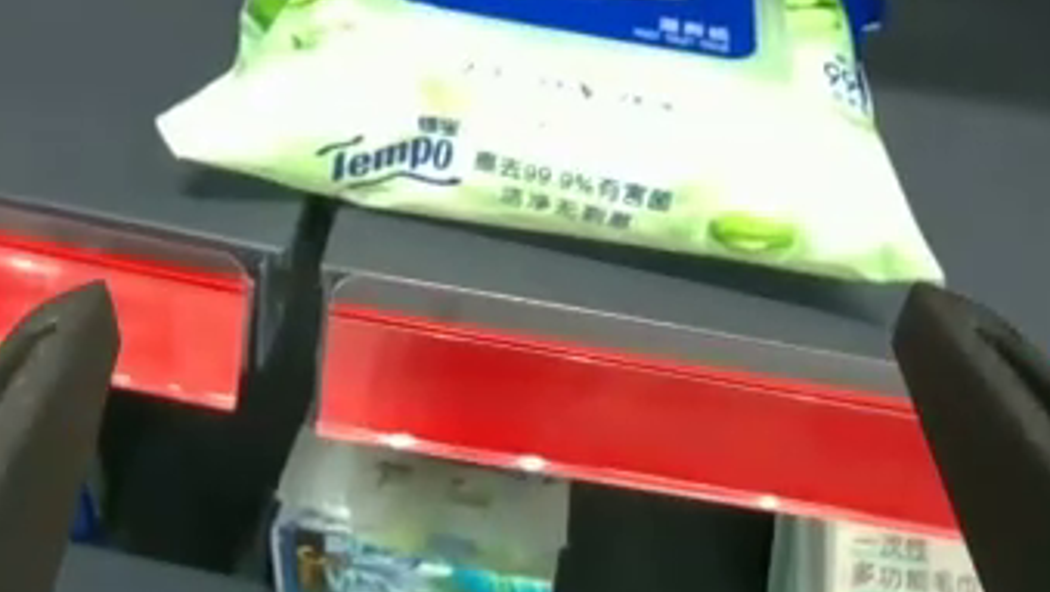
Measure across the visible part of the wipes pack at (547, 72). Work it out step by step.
Actual span: about 17.9 cm
Edge pixels: (239, 26), (876, 122)
Span in pixels = sqrt((876 - 239)^2 + (122 - 26)^2) = 644 px
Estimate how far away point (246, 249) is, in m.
0.277
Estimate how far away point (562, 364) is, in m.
0.271
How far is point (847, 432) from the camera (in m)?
0.272
